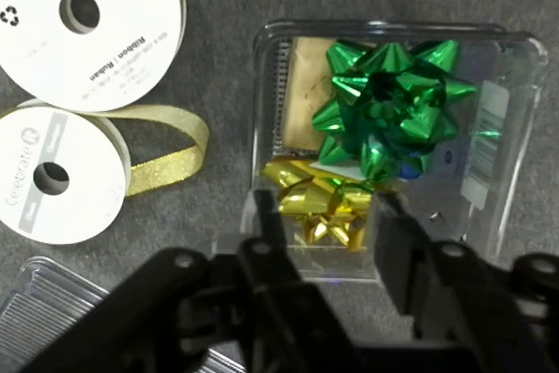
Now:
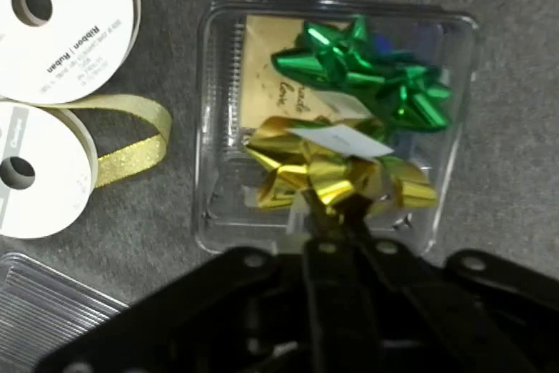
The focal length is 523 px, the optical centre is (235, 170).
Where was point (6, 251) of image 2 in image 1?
[32, 254]
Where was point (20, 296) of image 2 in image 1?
[42, 299]
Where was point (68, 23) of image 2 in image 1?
[114, 32]
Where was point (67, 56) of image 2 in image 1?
[111, 65]
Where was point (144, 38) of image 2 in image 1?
[187, 50]
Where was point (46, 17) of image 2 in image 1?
[91, 25]
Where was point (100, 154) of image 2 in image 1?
[134, 163]
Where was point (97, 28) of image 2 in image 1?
[143, 39]
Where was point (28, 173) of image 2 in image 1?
[62, 178]
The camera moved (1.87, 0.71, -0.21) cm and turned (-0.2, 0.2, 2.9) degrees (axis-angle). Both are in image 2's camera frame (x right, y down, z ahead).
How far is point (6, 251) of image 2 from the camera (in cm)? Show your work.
Match in image 1: (32, 254)
Lens distortion: small
With the camera's turn undone = (32, 254) rotated by (0.2, -0.2, -2.9) degrees = (34, 262)
Parallax in x = 34 - 6 = 28 px
Pixels from centre = 34 - 235 = -201 px
Depth = (focal length * move right - pixels from centre * move ahead) / parallax = (523 * 1.87 - (-201) * (-0.21)) / 28 = (978.01 - 42.21) / 28 = 935.8 / 28 = 33.4 cm
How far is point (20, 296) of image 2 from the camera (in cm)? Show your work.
Match in image 1: (42, 299)
Lens distortion: small
With the camera's turn undone = (42, 299) rotated by (0.2, -0.2, -2.9) degrees = (47, 307)
Parallax in x = 47 - 20 = 27 px
Pixels from centre = 47 - 235 = -188 px
Depth = (focal length * move right - pixels from centre * move ahead) / parallax = (523 * 1.87 - (-188) * (-0.21)) / 27 = (978.01 - 39.48) / 27 = 938.53 / 27 = 34.8 cm
